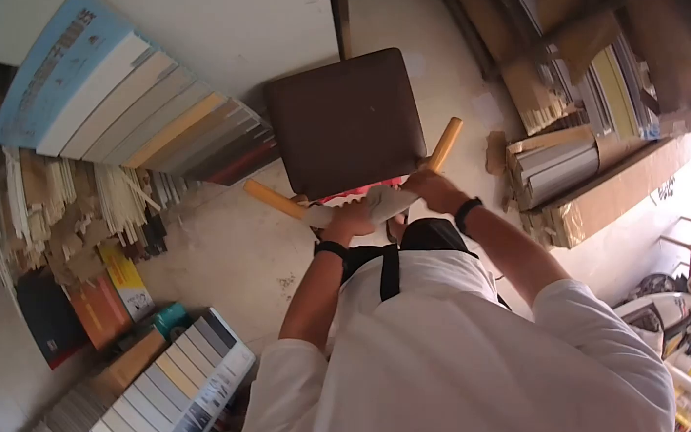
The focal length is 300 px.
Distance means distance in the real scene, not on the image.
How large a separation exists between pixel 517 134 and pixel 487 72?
1.092 ft

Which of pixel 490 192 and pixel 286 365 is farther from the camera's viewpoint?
pixel 490 192

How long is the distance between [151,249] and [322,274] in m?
1.427

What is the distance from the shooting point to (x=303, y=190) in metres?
0.955

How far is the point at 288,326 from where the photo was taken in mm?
421

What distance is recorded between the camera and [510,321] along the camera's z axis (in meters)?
0.295

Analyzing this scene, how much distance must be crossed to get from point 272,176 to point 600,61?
4.517ft

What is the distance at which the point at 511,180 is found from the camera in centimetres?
123.0

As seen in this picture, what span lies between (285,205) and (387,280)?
316mm

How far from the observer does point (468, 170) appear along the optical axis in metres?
1.298

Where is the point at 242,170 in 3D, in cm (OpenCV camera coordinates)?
(-44.4, -18.9, 121.9)

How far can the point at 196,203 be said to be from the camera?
1.397 meters

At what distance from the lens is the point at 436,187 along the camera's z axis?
60.2 centimetres

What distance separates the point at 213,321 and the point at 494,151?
1694 millimetres

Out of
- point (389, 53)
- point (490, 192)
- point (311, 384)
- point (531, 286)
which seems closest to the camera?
point (311, 384)

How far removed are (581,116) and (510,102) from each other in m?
0.369

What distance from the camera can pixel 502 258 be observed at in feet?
1.379

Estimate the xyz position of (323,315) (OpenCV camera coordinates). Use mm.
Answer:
(-37, 157, 456)

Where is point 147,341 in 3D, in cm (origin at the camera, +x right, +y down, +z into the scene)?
(-94.7, 59.1, 109.3)

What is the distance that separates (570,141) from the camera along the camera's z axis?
3.599 feet

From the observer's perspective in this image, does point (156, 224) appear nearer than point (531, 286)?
No

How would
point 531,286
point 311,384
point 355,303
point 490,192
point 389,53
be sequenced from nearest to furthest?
1. point 311,384
2. point 531,286
3. point 355,303
4. point 389,53
5. point 490,192
